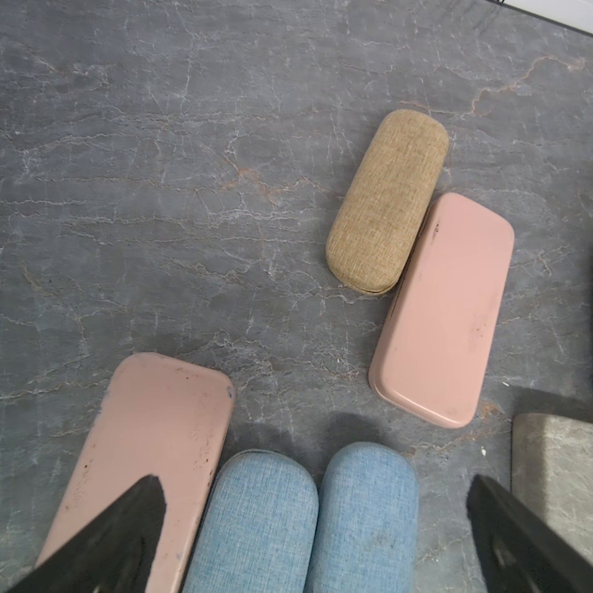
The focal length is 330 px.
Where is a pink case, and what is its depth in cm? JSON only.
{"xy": [431, 357], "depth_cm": 22.3}
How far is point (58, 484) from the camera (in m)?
0.192
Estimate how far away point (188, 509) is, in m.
0.176
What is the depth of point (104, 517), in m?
0.075
